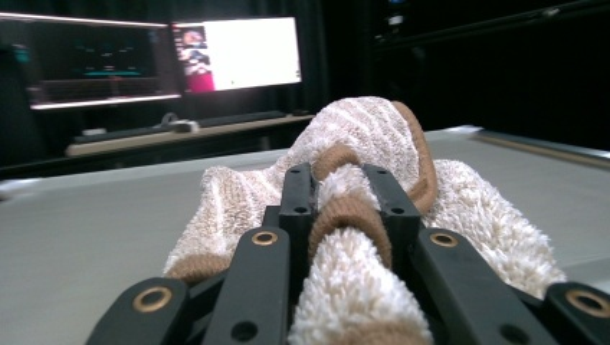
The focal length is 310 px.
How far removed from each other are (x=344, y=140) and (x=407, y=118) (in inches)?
1.76

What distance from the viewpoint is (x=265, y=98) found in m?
1.776

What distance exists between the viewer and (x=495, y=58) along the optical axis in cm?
105.7

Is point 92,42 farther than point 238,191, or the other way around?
point 92,42

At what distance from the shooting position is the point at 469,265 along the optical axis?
0.066 m

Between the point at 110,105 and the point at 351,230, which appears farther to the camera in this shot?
the point at 110,105

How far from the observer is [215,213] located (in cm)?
12.3

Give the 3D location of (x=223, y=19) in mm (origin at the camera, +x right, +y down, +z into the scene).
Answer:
(-398, -750, 1512)

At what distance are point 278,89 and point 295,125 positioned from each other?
485 millimetres

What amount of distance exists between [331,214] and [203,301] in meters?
0.036

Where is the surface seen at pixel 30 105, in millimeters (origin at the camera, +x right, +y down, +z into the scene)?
(-1026, -253, 1158)

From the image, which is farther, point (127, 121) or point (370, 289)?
point (127, 121)

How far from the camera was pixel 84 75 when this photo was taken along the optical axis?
4.147 feet

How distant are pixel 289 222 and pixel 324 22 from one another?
56.08 inches

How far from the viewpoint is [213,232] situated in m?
0.107

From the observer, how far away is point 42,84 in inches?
46.21

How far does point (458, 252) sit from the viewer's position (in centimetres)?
7.1

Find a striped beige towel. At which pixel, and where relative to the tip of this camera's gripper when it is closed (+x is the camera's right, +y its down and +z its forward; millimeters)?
[360, 135], offset (18, -27, 47)
